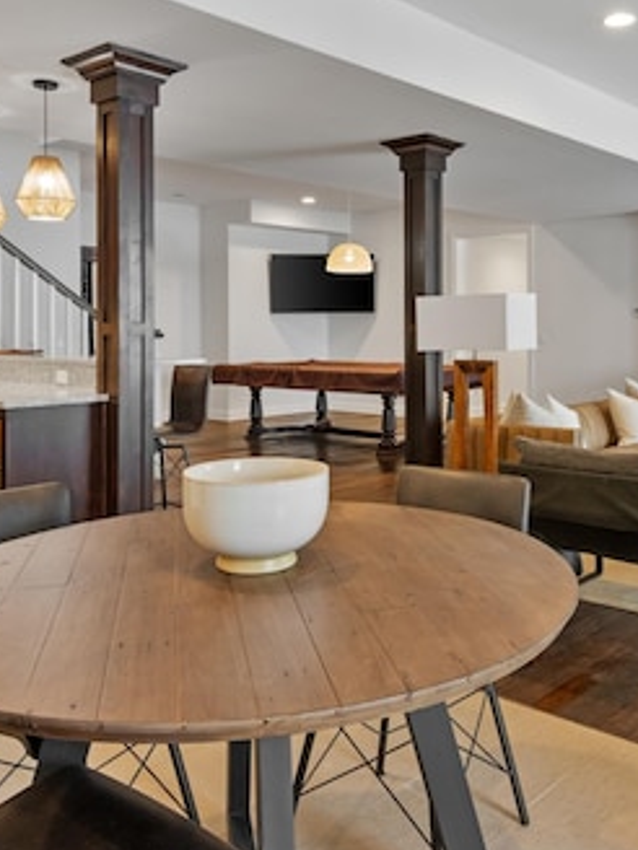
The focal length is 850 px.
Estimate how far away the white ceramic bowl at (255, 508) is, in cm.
151.0
